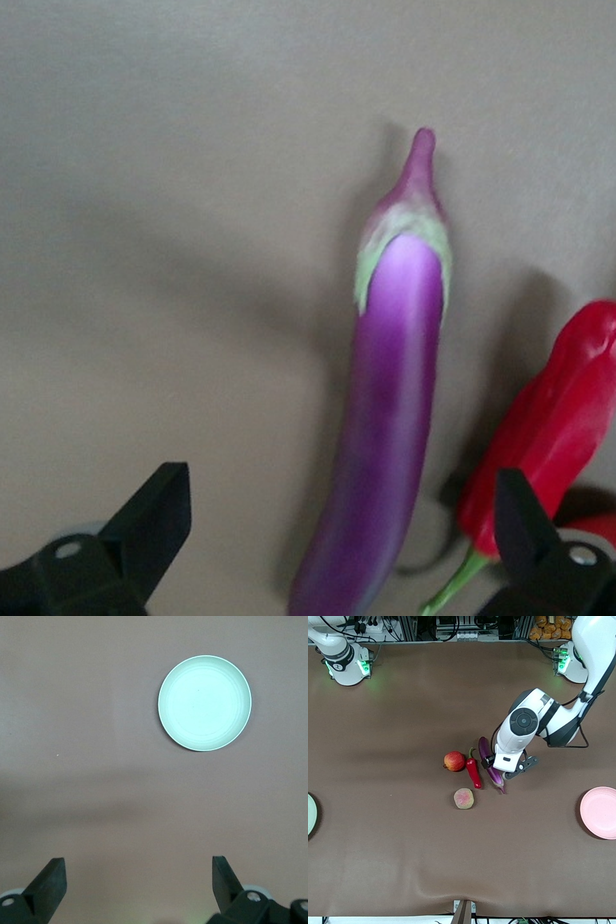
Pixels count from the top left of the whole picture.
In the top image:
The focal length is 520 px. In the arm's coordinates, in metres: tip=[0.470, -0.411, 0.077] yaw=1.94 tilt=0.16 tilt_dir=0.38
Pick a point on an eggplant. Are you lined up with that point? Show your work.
Eggplant: at (393, 416)
Going straight down, the gripper lands at: (350, 416)
Offset right in the picture ≈ 0.017 m
Offset up in the picture ≈ 0.003 m
Picture right, in the arm's axes = (cos(yaw), sin(yaw)) = (cos(1.94), sin(1.94)) = (-0.361, 0.933)
Picture up, in the arm's axes = (-sin(yaw), cos(yaw)) = (-0.933, -0.361)
Move = offset right × picture right + offset up × picture up = 0.017 × (-0.361, 0.933) + 0.003 × (-0.933, -0.361) = (-0.009, 0.015) m
Goal = tip + move = (0.470, -0.411) + (-0.009, 0.015) = (0.461, -0.396) m
Distance to move = √((-0.009)² + 0.015²) = 0.017 m
Lined up (within 0.02 m)? 0.017 < 0.02, so yes
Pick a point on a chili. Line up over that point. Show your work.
Chili: at (567, 416)
Going straight down, the gripper lands at: (350, 416)
Offset right in the picture ≈ 0.086 m
Offset up in the picture ≈ 0.004 m
Picture right, in the arm's axes = (cos(yaw), sin(yaw)) = (cos(1.94), sin(1.94)) = (-0.361, 0.933)
Picture up, in the arm's axes = (-sin(yaw), cos(yaw)) = (-0.933, -0.361)
Move = offset right × picture right + offset up × picture up = 0.086 × (-0.361, 0.933) + 0.004 × (-0.933, -0.361) = (-0.035, 0.079) m
Goal = tip + move = (0.470, -0.411) + (-0.035, 0.079) = (0.435, -0.332) m
Distance to move = √((-0.035)² + 0.079²) = 0.086 m
Lined up to begin with (within 0.02 m)? 0.086 ≥ 0.02, so no
